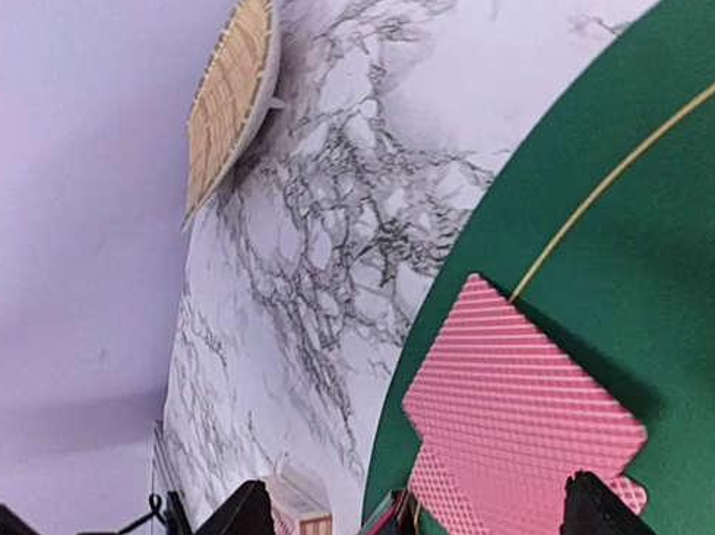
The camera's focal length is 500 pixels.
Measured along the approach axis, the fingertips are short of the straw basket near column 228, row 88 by 38 centimetres.
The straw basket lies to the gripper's left.
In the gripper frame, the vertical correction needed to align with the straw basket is 4 centimetres up.
